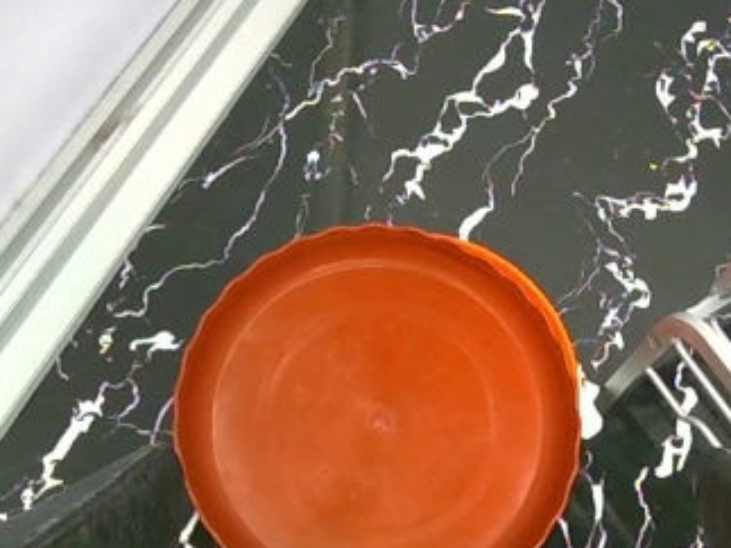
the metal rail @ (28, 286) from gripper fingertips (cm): 36.4
